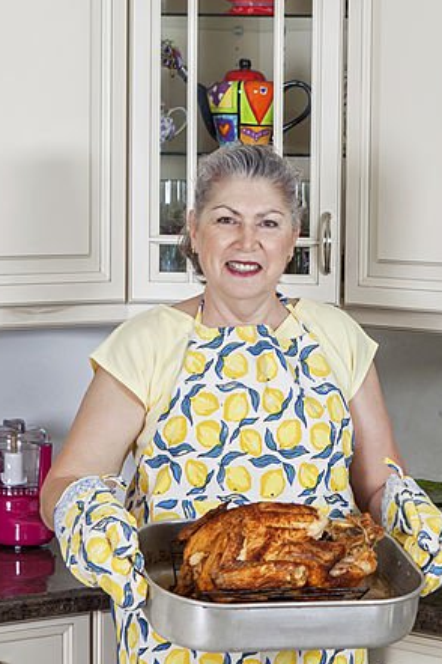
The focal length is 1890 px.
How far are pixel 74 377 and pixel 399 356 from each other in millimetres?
614

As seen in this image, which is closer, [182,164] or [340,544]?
[340,544]

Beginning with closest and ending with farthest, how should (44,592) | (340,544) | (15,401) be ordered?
(340,544)
(44,592)
(15,401)

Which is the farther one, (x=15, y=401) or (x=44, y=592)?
(x=15, y=401)

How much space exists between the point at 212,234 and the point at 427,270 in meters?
0.55

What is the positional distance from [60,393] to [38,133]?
25.1 inches

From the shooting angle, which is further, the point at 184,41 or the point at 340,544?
the point at 184,41

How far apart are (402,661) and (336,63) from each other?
99 cm

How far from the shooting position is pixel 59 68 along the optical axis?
10.3ft

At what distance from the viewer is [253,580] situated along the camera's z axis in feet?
7.54

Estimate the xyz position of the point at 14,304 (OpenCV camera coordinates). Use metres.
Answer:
(-0.33, -0.04, 3.10)

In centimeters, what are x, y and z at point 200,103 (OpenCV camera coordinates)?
(-3, -38, 320)

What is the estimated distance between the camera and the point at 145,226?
3201mm

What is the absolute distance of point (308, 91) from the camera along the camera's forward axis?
3.18 metres

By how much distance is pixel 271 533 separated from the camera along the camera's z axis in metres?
2.34

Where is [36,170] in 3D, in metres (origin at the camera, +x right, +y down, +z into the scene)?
(-0.30, -0.26, 3.11)

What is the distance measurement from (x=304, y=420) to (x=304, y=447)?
0.13 feet

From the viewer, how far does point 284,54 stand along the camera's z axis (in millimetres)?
3185

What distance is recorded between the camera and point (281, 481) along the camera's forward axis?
2.60m

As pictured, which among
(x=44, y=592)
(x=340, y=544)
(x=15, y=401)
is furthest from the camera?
(x=15, y=401)

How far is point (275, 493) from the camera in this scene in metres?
2.60

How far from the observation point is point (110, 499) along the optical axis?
7.87 feet

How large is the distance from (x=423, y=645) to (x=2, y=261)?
91 cm
